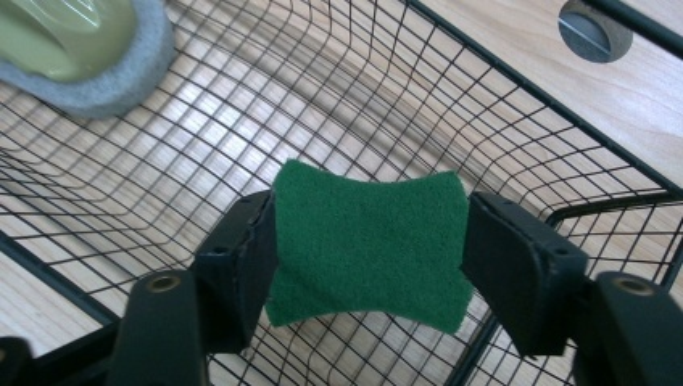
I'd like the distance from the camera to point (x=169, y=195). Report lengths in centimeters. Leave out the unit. 18.3
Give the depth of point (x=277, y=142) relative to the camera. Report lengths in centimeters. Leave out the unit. 19.3
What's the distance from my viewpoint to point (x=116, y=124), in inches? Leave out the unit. 7.4
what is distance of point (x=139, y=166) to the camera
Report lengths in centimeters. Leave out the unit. 18.5
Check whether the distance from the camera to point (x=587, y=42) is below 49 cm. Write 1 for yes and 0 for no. 1
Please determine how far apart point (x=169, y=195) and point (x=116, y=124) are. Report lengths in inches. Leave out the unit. 2.0
